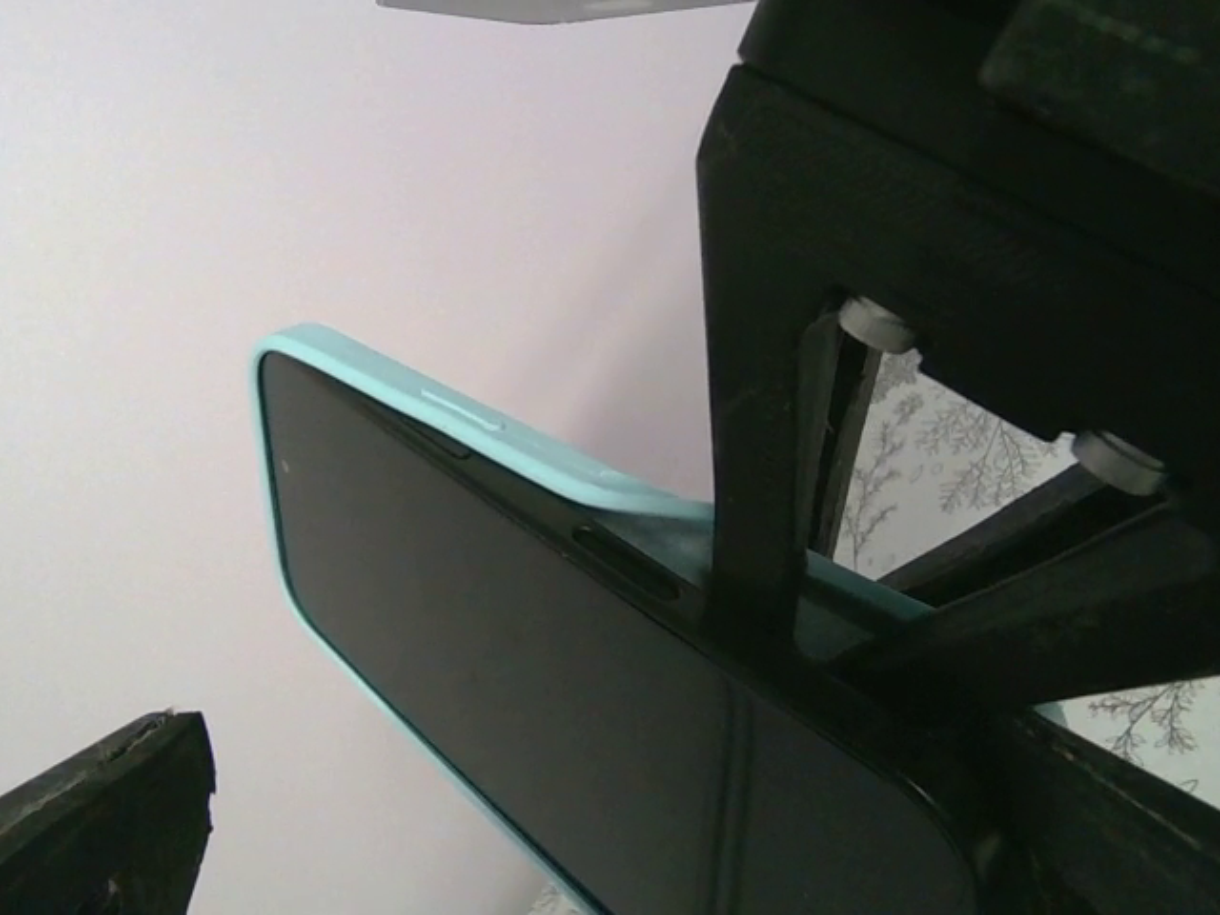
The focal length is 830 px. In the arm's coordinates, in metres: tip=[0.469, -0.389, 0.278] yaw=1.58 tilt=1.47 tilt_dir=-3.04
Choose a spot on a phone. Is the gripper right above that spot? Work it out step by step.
Phone: at (677, 790)
Going straight down, the gripper lands at: (705, 842)
Error right in the image ~ -0.001 m
Error up in the image ~ 0.006 m
Image right, in the arm's axes = (cos(yaw), sin(yaw)) = (cos(1.58), sin(1.58)) = (-0.009, 1.000)
Image up, in the arm's axes = (-sin(yaw), cos(yaw)) = (-1.000, -0.009)
Move = error right * image right + error up * image up = -0.001 * (-0.009, 1.000) + 0.006 * (-1.000, -0.009) = (-0.006, -0.001) m
Target = tip + move = (0.469, -0.389) + (-0.006, -0.001) = (0.463, -0.390) m
Distance to move = sqrt((-0.006)**2 + (-0.001)**2) = 0.006 m
Lined up (within 0.02 m)? 0.006 < 0.02, so yes
